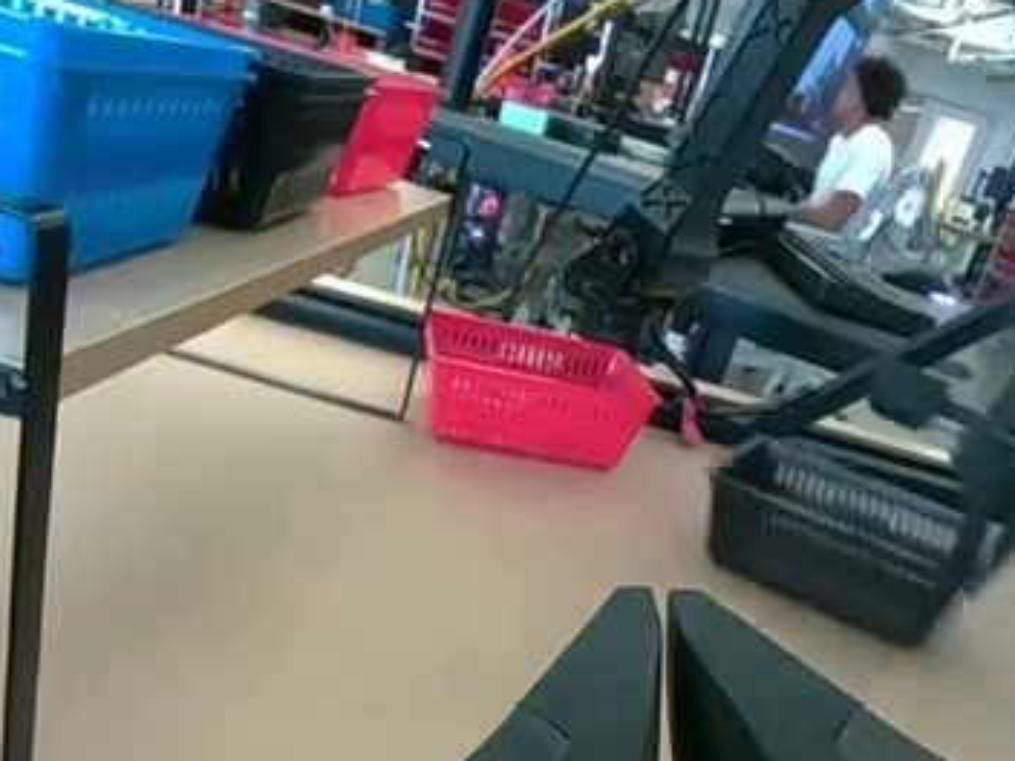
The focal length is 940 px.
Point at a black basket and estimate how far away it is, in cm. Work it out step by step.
Pixel: (304, 96)
Edge pixels: (252, 228), (317, 61)
Apparent size = sqrt((317 - 252)^2 + (228 - 61)^2) = 179 px
Physical size: about 7.0 cm
Distance = focal length * physical size / apparent size = 940 * 7.0 / 179 = 36.8 cm
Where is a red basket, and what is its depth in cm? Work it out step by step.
Pixel: (543, 396)
Edge pixels: (433, 374), (646, 413)
Apparent size = sqrt((646 - 433)^2 + (413 - 374)^2) = 217 px
Physical size: about 14.3 cm
Distance = focal length * physical size / apparent size = 940 * 14.3 / 217 = 61.9 cm
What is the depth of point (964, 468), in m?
0.53
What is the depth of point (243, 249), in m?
0.34
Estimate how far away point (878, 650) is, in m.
0.52
